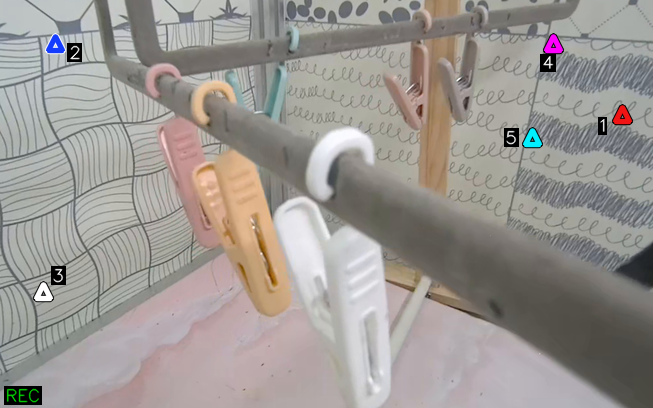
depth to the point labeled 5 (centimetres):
47.0
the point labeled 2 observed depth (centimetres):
39.2
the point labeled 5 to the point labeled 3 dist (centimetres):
51.5
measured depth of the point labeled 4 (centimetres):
43.5
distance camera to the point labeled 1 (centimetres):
42.2
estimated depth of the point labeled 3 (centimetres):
42.4
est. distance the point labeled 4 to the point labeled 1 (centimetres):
8.7
